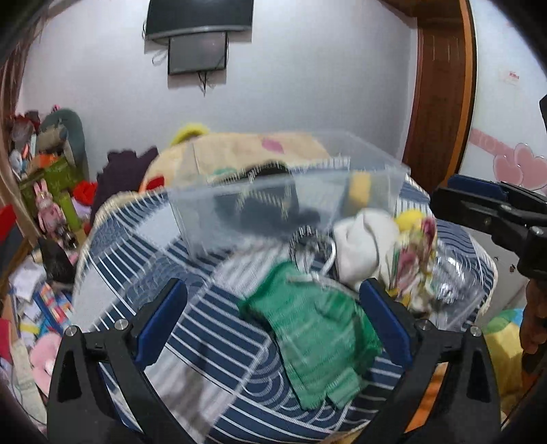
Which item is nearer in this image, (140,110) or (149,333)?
(149,333)

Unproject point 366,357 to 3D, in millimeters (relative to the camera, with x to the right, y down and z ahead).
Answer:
(60, 88, 105)

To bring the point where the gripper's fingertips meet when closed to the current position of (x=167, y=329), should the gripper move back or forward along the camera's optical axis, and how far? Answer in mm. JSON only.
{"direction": "back", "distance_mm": 53}

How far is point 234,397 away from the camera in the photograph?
102mm

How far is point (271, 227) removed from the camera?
0.205 m

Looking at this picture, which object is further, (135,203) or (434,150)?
(434,150)

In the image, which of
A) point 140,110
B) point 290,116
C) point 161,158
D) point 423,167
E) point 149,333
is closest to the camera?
point 149,333

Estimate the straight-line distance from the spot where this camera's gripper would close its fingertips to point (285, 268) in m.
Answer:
0.033

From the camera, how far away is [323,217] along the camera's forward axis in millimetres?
214

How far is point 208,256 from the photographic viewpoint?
0.668 feet

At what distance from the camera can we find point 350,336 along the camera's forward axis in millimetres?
112

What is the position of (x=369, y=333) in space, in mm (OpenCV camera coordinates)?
(62, 73, 113)

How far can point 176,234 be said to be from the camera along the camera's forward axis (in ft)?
0.758

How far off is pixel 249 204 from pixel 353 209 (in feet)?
0.378

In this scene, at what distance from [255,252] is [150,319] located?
143 mm

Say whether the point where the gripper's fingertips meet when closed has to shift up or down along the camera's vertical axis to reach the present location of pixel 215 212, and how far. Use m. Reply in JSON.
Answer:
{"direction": "up", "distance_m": 0.042}

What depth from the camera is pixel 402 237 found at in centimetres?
11.9

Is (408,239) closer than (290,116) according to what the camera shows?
Yes

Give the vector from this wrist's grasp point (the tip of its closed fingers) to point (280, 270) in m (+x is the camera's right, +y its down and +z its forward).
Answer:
(0.005, 0.004, 0.031)

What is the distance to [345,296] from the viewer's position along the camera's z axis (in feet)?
0.424

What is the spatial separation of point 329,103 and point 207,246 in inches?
68.52

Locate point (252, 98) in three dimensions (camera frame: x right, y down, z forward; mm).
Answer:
(-156, -893, 1340)

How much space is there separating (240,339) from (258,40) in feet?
5.454

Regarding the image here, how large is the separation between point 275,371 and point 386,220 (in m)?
0.146

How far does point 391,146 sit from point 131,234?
243.7cm

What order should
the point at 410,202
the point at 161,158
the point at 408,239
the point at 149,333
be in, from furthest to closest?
1. the point at 161,158
2. the point at 410,202
3. the point at 408,239
4. the point at 149,333

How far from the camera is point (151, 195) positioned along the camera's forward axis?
30.4cm
